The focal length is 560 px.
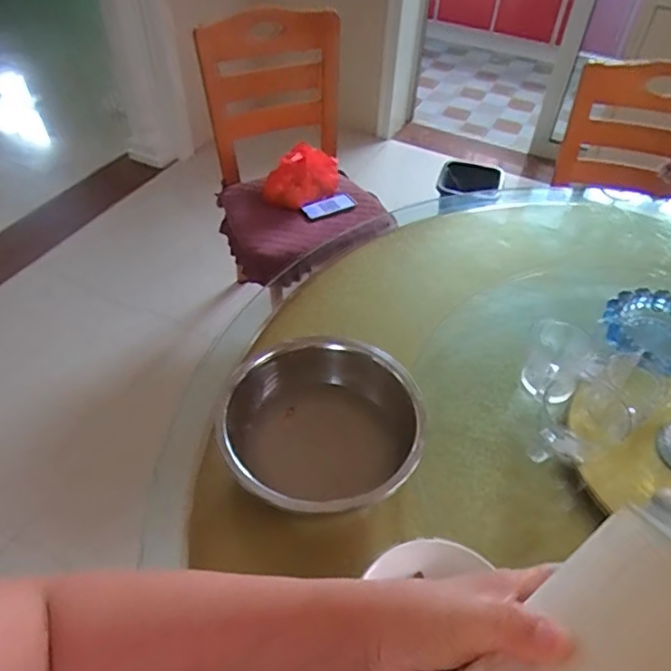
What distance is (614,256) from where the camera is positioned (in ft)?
3.65

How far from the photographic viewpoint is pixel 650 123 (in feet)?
4.79

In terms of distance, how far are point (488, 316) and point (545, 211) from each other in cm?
35.9

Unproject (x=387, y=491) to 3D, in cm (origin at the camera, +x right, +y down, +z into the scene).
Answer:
(5.8, 17.2, 61.8)

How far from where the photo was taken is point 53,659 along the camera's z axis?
29.4cm

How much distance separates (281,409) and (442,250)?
0.48 m

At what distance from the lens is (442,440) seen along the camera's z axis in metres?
0.80

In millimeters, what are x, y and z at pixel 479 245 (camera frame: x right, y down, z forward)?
(282, -177, 1096)

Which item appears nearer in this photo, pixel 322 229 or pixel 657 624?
pixel 657 624

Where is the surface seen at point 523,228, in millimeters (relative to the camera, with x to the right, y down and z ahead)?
(389, -220, 1153)

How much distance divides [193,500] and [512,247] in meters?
0.77

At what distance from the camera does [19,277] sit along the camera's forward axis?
2.10m

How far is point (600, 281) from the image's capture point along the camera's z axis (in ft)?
3.52

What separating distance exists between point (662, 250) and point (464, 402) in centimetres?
57.9

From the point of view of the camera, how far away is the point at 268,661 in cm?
30.6

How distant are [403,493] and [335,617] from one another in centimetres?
46.1

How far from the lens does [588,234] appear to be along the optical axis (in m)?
1.15

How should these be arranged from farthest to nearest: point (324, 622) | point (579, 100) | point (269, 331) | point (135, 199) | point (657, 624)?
1. point (135, 199)
2. point (579, 100)
3. point (269, 331)
4. point (324, 622)
5. point (657, 624)

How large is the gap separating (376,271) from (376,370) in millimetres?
306

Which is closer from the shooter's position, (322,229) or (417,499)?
(417,499)

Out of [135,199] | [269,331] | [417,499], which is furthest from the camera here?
[135,199]

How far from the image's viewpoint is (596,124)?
1.50 m

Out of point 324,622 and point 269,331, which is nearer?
point 324,622
